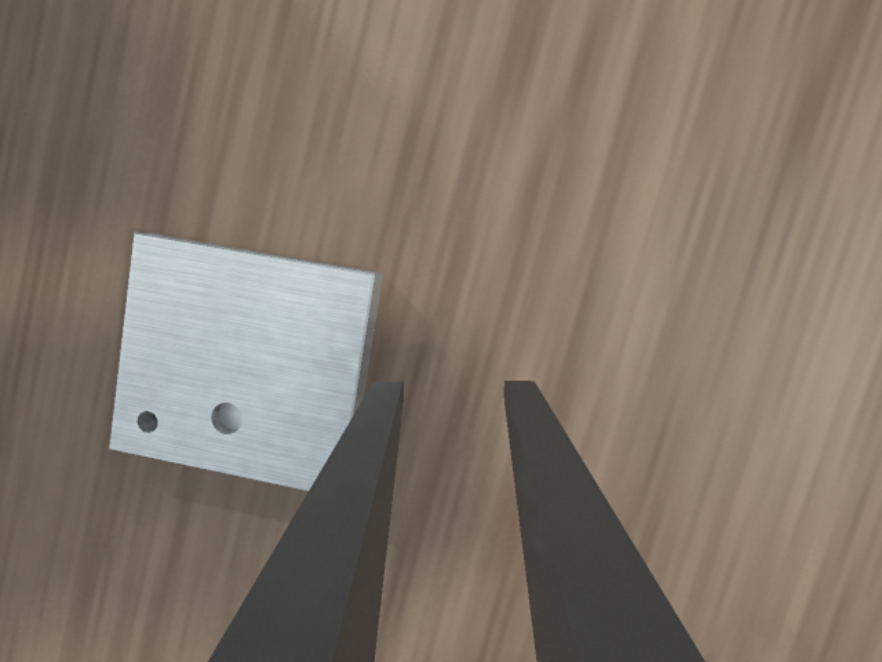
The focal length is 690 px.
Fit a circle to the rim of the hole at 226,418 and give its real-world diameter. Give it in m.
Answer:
about 0.008 metres
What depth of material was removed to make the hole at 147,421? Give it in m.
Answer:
about 0.007 metres
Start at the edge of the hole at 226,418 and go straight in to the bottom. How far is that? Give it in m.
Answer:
about 0.005 metres
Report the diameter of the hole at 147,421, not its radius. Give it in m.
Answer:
about 0.006 metres
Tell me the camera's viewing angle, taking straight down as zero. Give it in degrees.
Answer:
about 9°
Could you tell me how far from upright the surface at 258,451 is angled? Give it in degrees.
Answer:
about 90°
